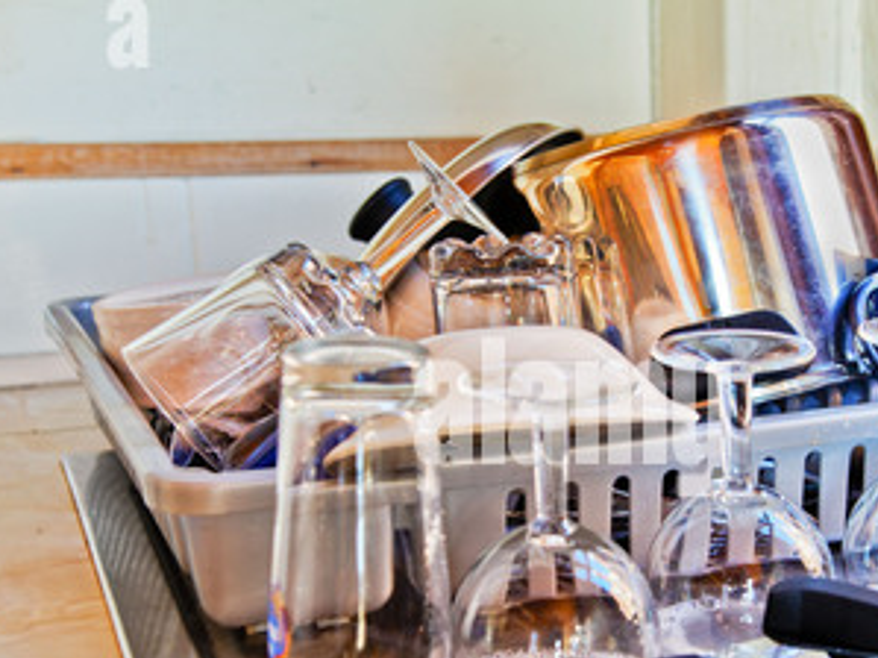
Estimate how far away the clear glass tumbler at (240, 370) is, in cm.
89.9
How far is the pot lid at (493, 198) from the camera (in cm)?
108.9
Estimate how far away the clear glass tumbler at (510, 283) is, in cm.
93.7
